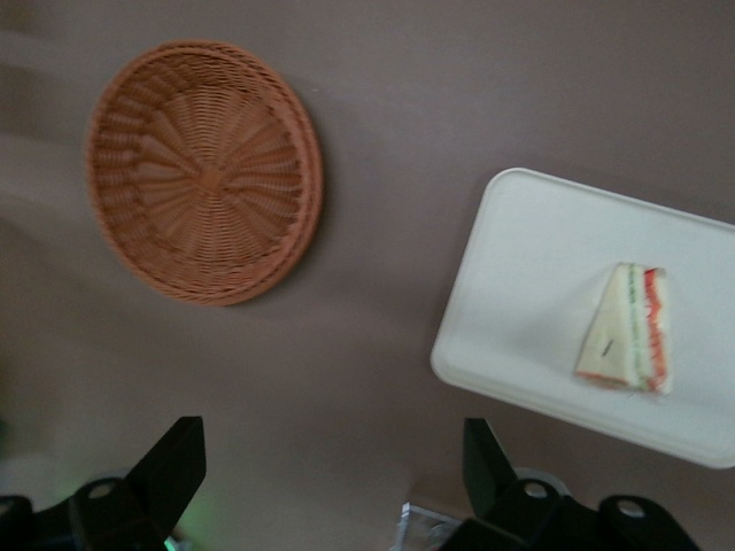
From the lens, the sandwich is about 47.6 centimeters away.
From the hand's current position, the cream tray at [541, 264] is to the right.
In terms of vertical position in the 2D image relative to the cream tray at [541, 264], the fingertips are further down.
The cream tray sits 50.8 centimeters from the camera.
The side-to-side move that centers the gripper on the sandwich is 29.0 centimeters right.
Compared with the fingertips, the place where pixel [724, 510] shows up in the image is lower.
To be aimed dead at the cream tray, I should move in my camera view up.
